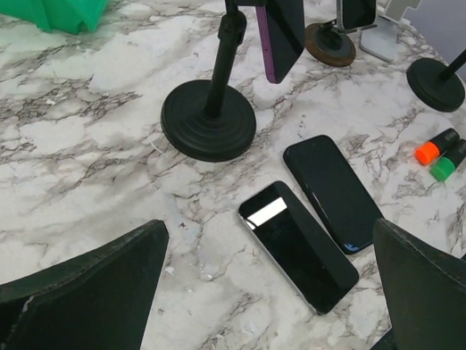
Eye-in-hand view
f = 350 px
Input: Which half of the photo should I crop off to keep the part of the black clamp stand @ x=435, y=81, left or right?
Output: left
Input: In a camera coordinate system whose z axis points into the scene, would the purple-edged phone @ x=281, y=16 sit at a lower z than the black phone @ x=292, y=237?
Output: yes
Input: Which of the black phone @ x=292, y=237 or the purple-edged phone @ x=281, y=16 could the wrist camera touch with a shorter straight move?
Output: the purple-edged phone
